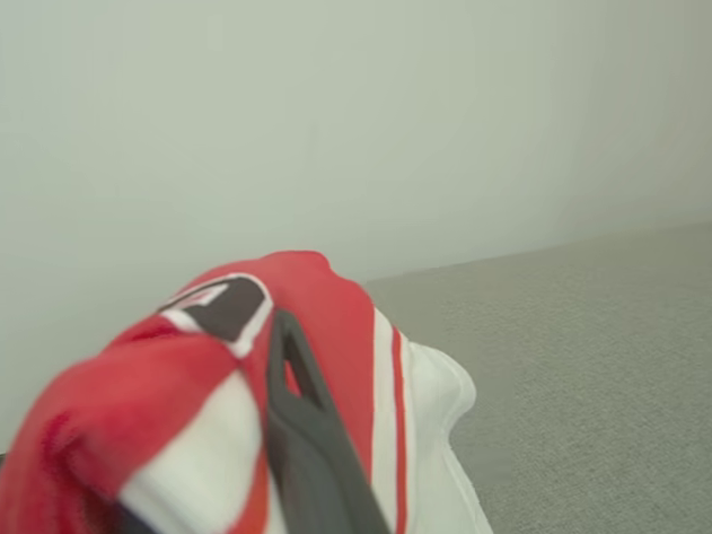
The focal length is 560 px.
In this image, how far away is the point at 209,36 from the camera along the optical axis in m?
0.710

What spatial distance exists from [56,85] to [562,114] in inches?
30.25

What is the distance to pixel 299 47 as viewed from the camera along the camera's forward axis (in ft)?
2.521

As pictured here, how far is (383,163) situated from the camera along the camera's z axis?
35.05 inches

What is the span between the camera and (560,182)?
105.3 centimetres

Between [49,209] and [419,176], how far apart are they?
1.815ft

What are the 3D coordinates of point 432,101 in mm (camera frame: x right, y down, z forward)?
(108, -242, 886)

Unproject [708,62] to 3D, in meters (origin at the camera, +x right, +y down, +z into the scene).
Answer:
(0.574, -0.337, 1.090)

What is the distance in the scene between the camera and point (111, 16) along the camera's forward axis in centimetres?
65.1

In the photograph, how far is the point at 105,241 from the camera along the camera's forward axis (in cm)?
74.1

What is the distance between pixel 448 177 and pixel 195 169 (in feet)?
1.327

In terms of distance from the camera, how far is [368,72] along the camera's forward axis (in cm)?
82.6

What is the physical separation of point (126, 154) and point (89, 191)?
2.81 inches

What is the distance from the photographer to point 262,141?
31.31 inches

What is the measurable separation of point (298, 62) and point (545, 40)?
0.388 m

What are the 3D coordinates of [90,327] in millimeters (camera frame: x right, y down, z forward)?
(-388, 88, 773)

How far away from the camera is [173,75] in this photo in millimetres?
708
